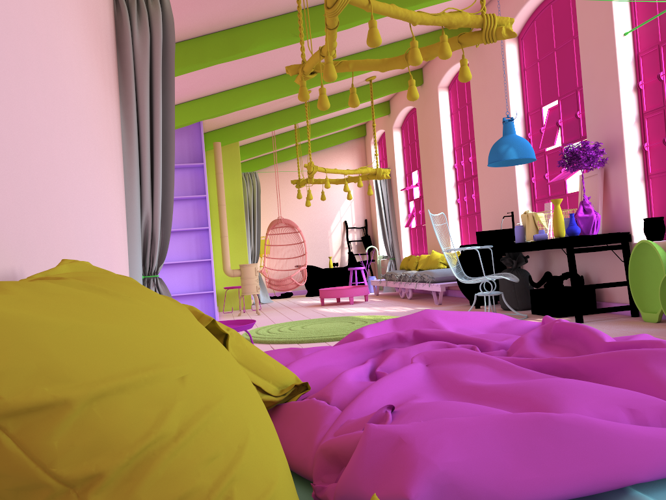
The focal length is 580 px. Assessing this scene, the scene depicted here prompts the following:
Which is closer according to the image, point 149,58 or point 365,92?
point 149,58

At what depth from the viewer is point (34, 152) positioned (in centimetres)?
189

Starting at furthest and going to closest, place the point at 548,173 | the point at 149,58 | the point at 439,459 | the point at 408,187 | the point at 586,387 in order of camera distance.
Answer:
the point at 408,187 → the point at 548,173 → the point at 149,58 → the point at 586,387 → the point at 439,459

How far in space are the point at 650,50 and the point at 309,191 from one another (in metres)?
5.38

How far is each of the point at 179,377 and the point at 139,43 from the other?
3577mm

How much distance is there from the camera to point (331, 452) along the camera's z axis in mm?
1275

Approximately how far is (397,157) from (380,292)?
116 inches

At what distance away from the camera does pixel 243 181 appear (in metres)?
12.1

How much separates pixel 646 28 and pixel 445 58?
258cm

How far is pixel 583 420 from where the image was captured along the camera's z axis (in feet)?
3.91

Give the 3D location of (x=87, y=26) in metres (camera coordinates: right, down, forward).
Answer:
(-1.26, -1.18, 2.96)

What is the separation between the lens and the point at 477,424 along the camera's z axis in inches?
45.4

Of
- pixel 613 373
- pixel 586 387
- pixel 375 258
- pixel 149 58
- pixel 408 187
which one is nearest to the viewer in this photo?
pixel 586 387

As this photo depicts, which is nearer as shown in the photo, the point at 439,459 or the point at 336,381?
the point at 439,459

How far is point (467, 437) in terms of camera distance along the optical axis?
1128mm

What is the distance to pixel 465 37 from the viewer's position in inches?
172

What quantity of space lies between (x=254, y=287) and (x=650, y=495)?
8.26 metres

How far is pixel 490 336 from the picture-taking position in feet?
7.46

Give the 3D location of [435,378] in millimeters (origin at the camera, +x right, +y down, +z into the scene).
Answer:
(311, 370, 1753)

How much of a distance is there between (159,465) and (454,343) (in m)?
1.53

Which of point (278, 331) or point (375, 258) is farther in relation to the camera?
point (375, 258)

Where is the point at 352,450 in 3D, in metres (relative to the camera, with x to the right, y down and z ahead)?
(0.04, 0.40, 1.20)

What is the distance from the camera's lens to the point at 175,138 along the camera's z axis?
8.62 meters
